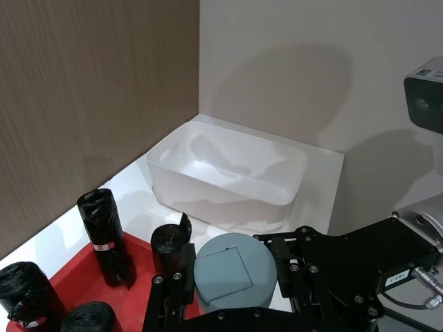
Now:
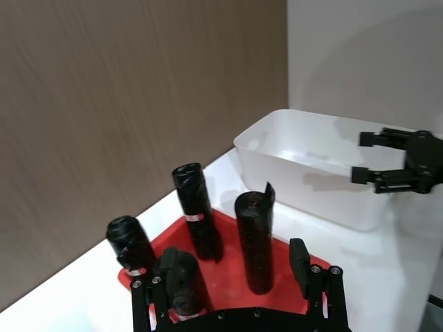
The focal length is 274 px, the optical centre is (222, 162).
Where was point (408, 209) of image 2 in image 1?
[299, 218]
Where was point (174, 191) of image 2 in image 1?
[76, 206]
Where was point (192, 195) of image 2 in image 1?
[101, 225]
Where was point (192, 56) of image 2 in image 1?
[99, 60]
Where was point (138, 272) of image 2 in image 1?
[36, 323]
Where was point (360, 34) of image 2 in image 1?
[265, 54]
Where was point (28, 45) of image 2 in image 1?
out of view
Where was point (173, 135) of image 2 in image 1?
[75, 147]
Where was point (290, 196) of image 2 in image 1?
[201, 211]
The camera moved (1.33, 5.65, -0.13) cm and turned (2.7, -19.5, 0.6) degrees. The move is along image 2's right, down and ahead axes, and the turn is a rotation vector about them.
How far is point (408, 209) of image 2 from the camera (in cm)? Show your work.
In image 1: (299, 218)
Lens distortion: small
Corrected for the turn = (299, 218) rotated by (-2.7, 19.5, -0.6) degrees = (418, 242)
Shift in y = 242 - 209 = 33 px
Pixels from centre = 242 - 162 = 80 px
Depth = (focal length * move down - pixels from centre * move ahead) / shift = (274 * 5.65 - 80 * (-0.13)) / 33 = (1548.1 - (-10.4)) / 33 = 1558.5 / 33 = 47.2 cm
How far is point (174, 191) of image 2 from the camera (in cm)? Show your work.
In image 1: (76, 206)
Lens distortion: small
Corrected for the turn = (76, 206) rotated by (-2.7, 19.5, -0.6) degrees = (181, 215)
Shift in y = 215 - 191 = 24 px
Pixels from centre = 215 - 162 = 53 px
Depth = (focal length * move down - pixels from centre * move ahead) / shift = (274 * 5.65 - 53 * (-0.13)) / 24 = (1548.1 - (-6.89)) / 24 = 1554.99 / 24 = 64.8 cm
